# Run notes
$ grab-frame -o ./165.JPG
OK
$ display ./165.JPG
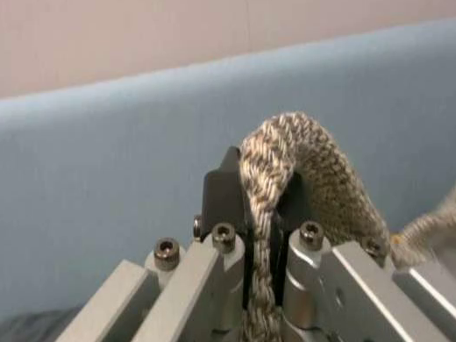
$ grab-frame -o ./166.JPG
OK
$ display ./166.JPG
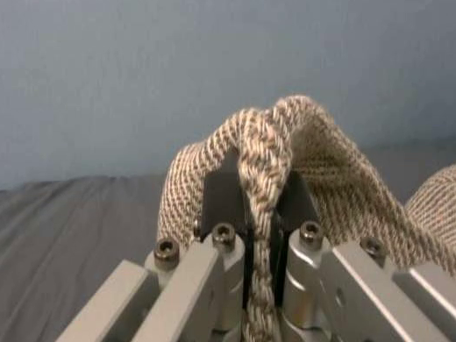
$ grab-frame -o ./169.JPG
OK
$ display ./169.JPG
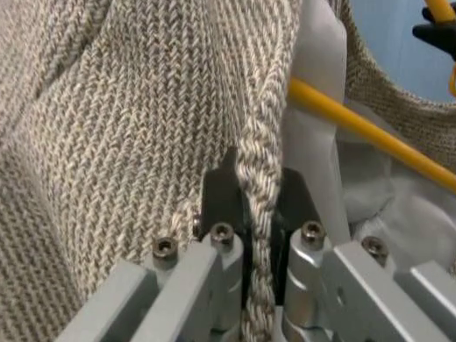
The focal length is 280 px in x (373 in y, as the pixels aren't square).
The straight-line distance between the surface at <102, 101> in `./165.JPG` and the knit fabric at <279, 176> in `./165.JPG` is 557 mm.
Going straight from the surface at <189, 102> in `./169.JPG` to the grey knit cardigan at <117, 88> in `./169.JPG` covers 37 mm.
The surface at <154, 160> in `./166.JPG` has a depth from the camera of 683 mm.
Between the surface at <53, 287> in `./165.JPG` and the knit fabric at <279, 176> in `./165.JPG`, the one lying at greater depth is the surface at <53, 287> in `./165.JPG`.
